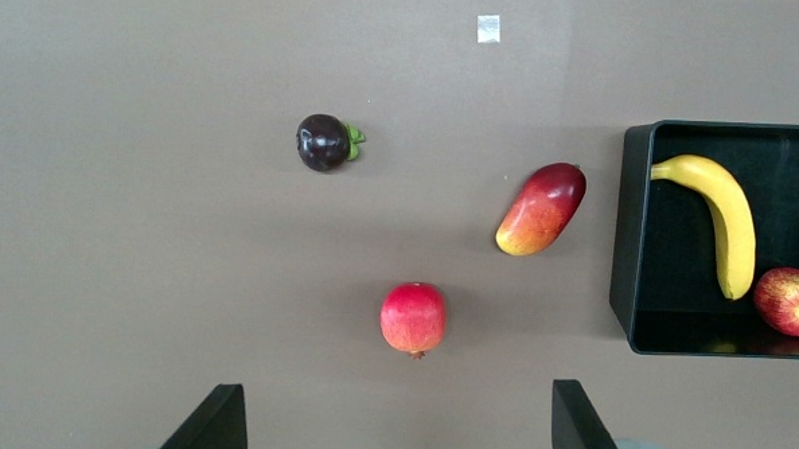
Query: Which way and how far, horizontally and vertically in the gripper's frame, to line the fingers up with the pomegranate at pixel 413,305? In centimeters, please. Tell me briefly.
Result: Go 1.4cm to the left and 9.4cm down.
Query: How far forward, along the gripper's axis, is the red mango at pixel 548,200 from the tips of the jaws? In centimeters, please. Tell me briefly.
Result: Approx. 39.5cm.
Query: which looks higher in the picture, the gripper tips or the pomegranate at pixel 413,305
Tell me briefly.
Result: The pomegranate at pixel 413,305 is higher in the picture.
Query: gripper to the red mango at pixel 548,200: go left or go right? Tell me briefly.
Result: Right.
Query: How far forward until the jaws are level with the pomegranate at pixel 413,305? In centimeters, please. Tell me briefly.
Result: 40.4cm from the fingertips.
